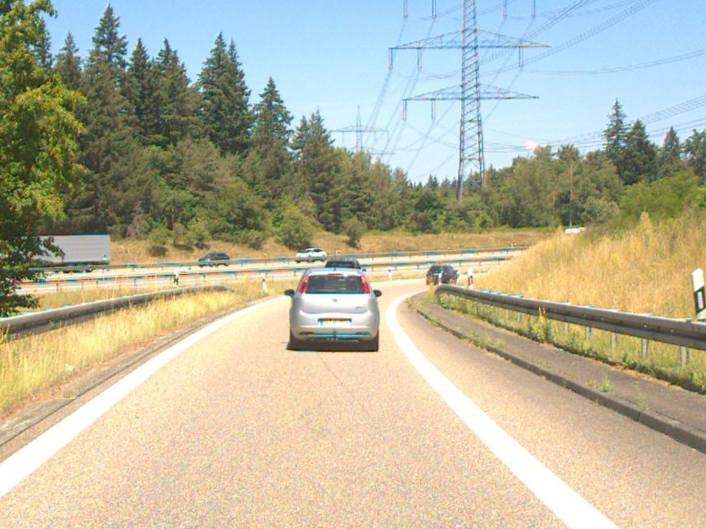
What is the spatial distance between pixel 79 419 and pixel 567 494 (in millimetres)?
5811

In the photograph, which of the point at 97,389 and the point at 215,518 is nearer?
the point at 215,518

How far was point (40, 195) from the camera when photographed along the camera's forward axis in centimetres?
2713

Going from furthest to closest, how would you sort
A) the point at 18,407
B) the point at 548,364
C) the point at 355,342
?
the point at 355,342, the point at 548,364, the point at 18,407

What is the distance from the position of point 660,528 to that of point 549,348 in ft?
52.5

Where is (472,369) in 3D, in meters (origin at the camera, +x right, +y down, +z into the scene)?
(1.81, 1.53, 20.82)

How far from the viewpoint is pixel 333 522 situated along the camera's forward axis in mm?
8275

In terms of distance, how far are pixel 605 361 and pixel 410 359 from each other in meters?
4.04

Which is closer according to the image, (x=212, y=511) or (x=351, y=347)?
(x=212, y=511)

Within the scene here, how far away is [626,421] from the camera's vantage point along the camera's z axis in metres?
14.1

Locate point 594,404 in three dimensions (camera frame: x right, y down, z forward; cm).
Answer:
(277, 153, 1571)

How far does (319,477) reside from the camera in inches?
393

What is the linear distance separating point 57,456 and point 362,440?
8.95 ft

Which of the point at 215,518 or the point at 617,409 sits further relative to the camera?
the point at 617,409

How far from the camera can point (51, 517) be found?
8234mm

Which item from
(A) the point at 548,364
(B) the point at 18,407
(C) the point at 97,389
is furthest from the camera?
(A) the point at 548,364

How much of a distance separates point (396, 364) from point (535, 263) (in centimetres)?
3250

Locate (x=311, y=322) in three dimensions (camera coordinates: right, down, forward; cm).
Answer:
(-73, 96, 2368)

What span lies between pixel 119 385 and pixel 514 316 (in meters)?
17.6

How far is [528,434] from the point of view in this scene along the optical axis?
1295 centimetres

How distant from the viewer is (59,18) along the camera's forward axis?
28.1 m

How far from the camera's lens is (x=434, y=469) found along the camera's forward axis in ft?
34.6

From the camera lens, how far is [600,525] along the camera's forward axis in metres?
8.39
